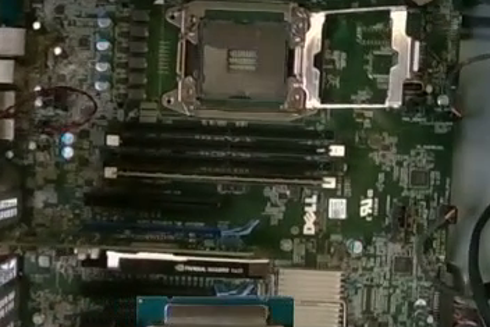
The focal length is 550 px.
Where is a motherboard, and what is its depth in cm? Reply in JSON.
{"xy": [230, 92], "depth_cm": 36.3}
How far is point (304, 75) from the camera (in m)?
0.356
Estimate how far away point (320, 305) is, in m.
0.364
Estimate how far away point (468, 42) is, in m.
0.377
